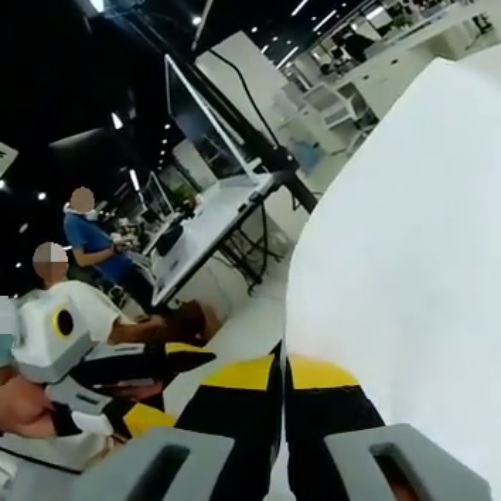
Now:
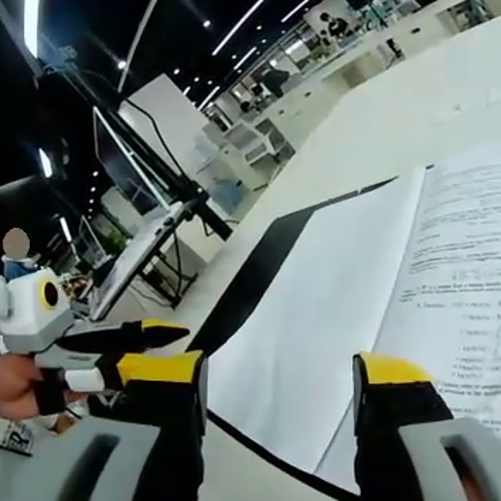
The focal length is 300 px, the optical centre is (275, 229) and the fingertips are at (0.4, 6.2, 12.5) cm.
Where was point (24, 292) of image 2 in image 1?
[36, 322]
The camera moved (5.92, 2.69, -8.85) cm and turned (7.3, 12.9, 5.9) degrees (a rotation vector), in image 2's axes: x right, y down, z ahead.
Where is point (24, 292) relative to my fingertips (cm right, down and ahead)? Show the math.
In image 1: (36, 322)
Lens distortion: large, but it has little effect on this depth
With the camera's turn undone = (36, 322) rotated by (-7.3, -12.9, -5.9) degrees = (-106, 434)
Shift in y = 434 - 292 = 142 px
Pixels from centre = 434 - 229 = 205 px
Depth = (focal length * move down - pixels from centre * move ahead) / shift = (300 * 2.69 - 205 * (-8.85)) / 142 = (807 - (-1814.25)) / 142 = 2621.25 / 142 = 18.5 cm
Right of the camera ~ -21.3 cm
Down from the camera ~ 5.4 cm
Offset = (right, down, depth) - fingertips = (-21.3, 5.4, 18.5) - (0.4, 6.2, 12.5) = (-21.7, -0.8, 6.0) cm
Between the fingers? no
